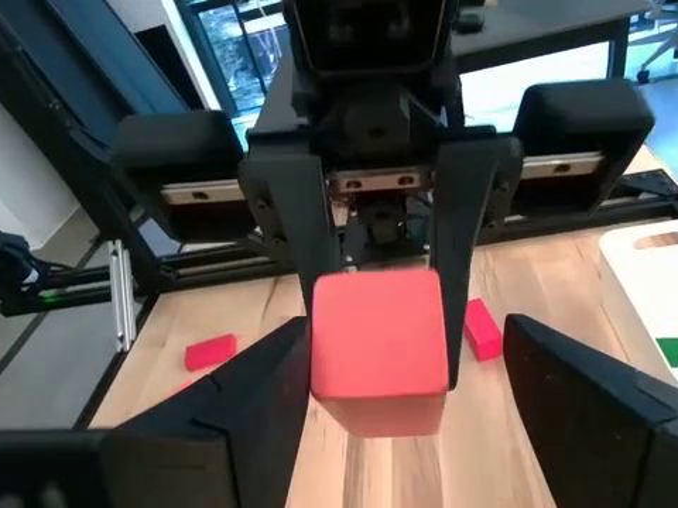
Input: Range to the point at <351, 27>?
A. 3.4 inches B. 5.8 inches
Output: B
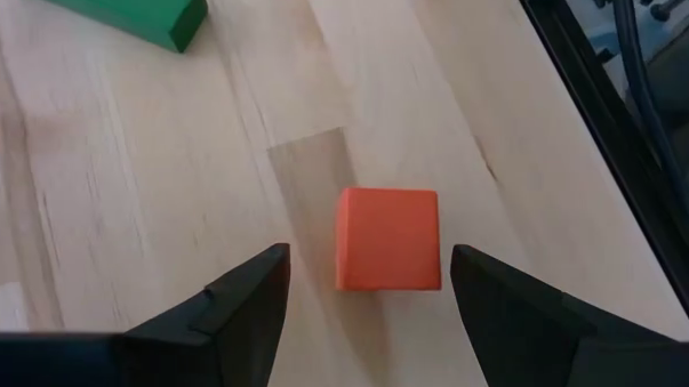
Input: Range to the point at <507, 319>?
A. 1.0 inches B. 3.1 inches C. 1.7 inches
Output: B
